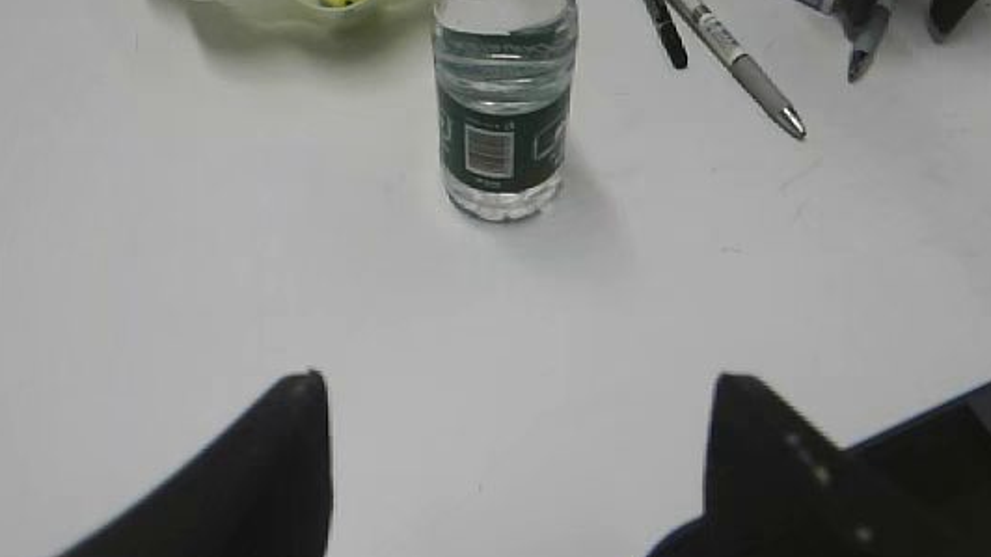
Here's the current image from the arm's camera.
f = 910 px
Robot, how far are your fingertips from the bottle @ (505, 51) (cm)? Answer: 24.1 centimetres.
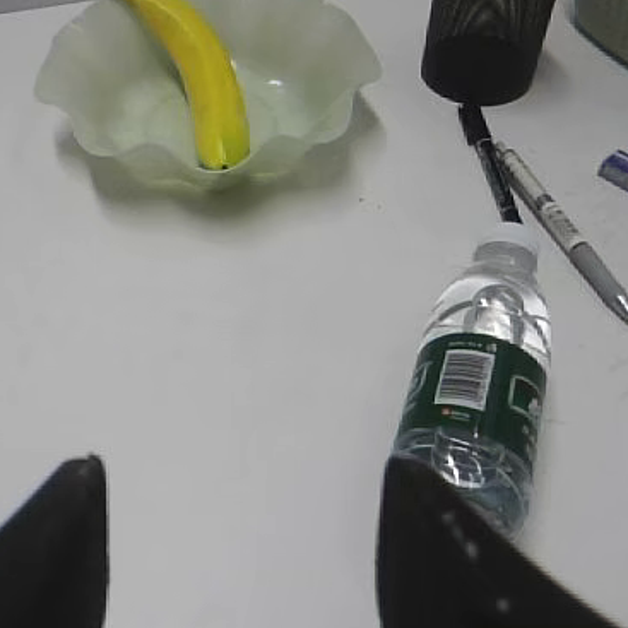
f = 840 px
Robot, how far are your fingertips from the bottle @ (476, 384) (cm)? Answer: 26.0 centimetres.
